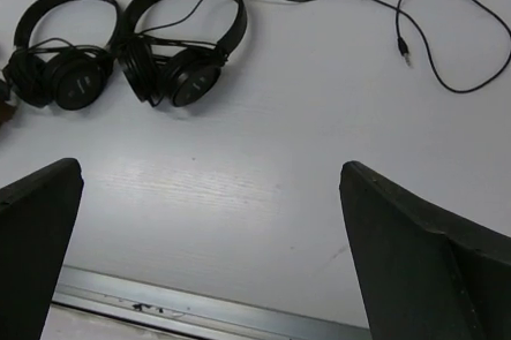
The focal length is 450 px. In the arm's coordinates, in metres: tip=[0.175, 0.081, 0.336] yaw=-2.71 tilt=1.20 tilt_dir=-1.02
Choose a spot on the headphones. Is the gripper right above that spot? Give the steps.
Headphones: pixel (181, 77)
Spot straight below the gripper: (313, 228)
Gap right in the picture ≈ -0.117 m
Gap up in the picture ≈ 0.147 m
Picture right, in the arm's axes = (cos(yaw), sin(yaw)) = (cos(-2.71), sin(-2.71)) = (-0.908, -0.418)
Picture up, in the arm's axes = (-sin(yaw), cos(yaw)) = (0.418, -0.908)
Move = gap right · picture right + gap up · picture up = -0.117 · (-0.908, -0.418) + 0.147 · (0.418, -0.908) = (0.168, -0.085) m
Target = tip + move = (0.175, 0.081) + (0.168, -0.085) = (0.343, -0.004) m
Length of the move = √(0.168² + (-0.085)²) = 0.188 m
Lined up (within 0.02 m)? 0.188 ≥ 0.02, so no
